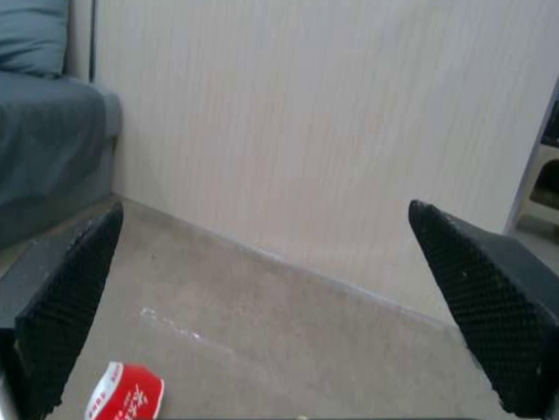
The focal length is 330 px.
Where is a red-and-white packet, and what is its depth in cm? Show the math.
Position in the image: (124, 399)
Endpoints: (89, 400), (158, 414)
Size in pixels = √((158 − 89)² + (414 − 400)²) = 70 px
Actual size ≈ 11.0 cm
Depth = focal length × actual size / size in pixels = 330 × 11.0 / 70 = 51.9 cm
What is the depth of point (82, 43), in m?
1.10
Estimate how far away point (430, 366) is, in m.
0.80
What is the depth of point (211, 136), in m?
1.04
